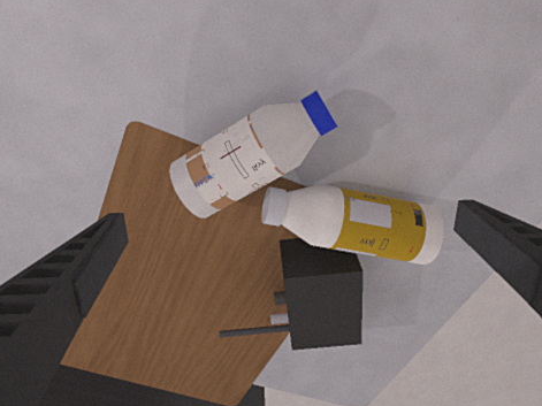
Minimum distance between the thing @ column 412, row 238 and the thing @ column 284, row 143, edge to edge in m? 0.009
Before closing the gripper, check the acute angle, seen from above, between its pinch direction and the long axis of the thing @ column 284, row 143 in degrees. 31
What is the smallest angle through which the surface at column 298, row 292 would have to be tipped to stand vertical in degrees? 90
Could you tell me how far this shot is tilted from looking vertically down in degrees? 34
